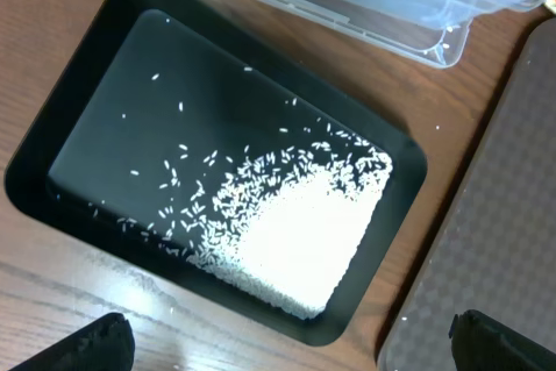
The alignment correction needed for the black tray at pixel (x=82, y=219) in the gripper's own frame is 162 mm to the left and 71 mm down.
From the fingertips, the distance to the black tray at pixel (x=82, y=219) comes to 256 mm.
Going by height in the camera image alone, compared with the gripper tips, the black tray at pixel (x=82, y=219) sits higher.
